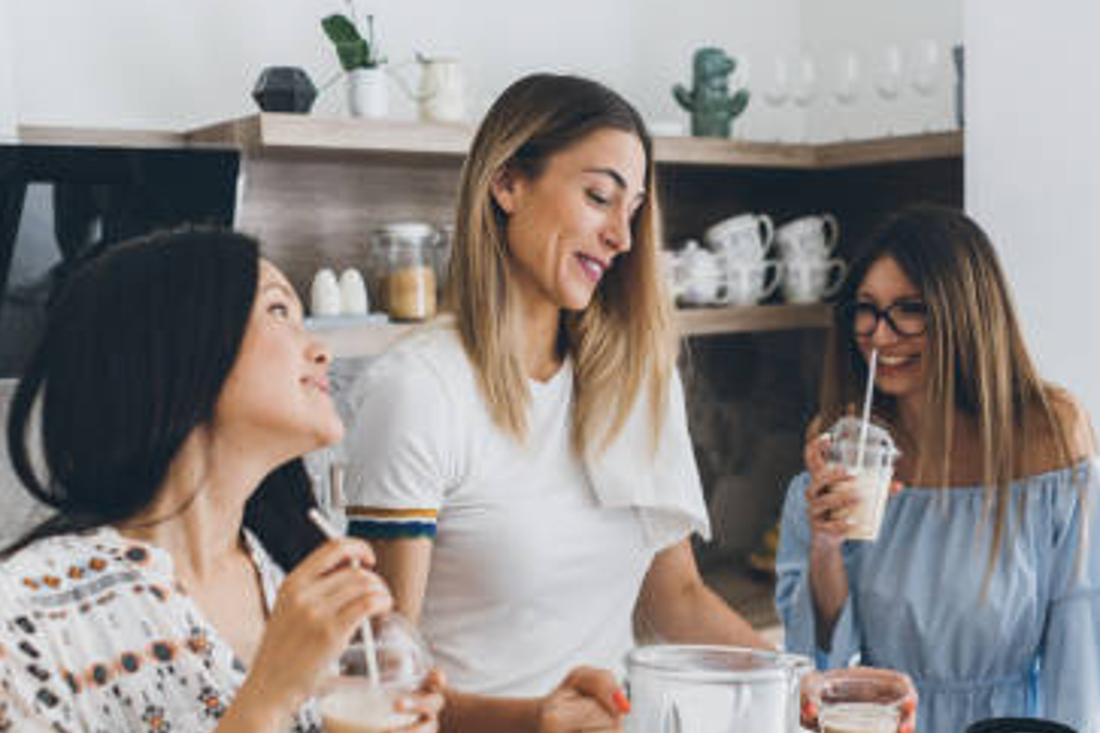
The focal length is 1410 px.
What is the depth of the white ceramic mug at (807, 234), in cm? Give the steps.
Edges: (775, 236), (840, 236)
Real size ≈ 16.0 cm
Size in pixels = 840 - 775 = 65 px
Depth = focal length * real size / size in pixels = 1410 * 16.0 / 65 = 347.1 cm
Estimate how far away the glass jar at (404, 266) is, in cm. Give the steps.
Edges: (408, 221), (408, 323)
Real size ≈ 20.5 cm
Size in pixels = 323 - 221 = 102 px
Depth = focal length * real size / size in pixels = 1410 * 20.5 / 102 = 283.4 cm
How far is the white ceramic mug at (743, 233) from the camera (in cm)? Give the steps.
Edges: (703, 235), (774, 235)
Real size ≈ 16.9 cm
Size in pixels = 774 - 703 = 71 px
Depth = focal length * real size / size in pixels = 1410 * 16.9 / 71 = 335.6 cm
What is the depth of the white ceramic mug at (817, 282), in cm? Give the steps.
Edges: (781, 280), (843, 280)
Real size ≈ 15.5 cm
Size in pixels = 843 - 781 = 62 px
Depth = focal length * real size / size in pixels = 1410 * 15.5 / 62 = 352.5 cm
